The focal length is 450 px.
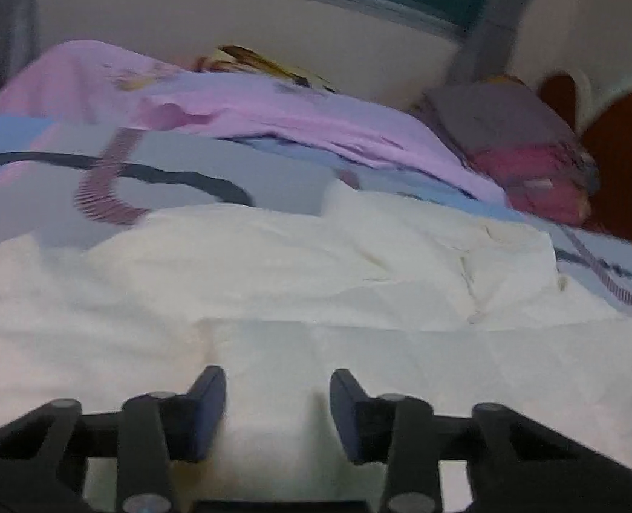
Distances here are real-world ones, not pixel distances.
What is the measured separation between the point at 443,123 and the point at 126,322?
1478mm

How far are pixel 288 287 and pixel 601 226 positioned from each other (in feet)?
5.046

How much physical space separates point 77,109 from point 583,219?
1521mm

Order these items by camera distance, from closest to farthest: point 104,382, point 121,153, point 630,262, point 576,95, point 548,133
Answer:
point 104,382 < point 121,153 < point 630,262 < point 548,133 < point 576,95

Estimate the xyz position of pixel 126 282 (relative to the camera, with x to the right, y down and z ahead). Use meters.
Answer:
(-0.105, 0.014, 0.234)

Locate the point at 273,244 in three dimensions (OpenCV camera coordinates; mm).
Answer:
(-27, -8, 286)

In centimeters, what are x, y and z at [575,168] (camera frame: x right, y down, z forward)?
(87.3, -29.8, 131.4)

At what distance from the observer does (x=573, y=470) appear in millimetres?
63

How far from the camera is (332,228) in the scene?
0.321 metres

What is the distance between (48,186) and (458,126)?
4.584 feet

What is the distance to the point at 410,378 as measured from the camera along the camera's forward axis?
0.787ft

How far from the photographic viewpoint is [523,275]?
1.145 feet

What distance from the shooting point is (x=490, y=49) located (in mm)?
1674

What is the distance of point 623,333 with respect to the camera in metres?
0.345

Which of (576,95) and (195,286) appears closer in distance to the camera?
(195,286)

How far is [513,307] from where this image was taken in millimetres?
326

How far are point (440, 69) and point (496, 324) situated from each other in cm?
174.2

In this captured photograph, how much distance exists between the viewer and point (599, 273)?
494mm

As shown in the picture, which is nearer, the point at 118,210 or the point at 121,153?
the point at 118,210

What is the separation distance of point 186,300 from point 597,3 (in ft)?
7.080

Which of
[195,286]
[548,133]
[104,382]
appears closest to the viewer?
[104,382]

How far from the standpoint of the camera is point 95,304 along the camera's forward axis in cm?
20.9

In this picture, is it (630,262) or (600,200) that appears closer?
(630,262)
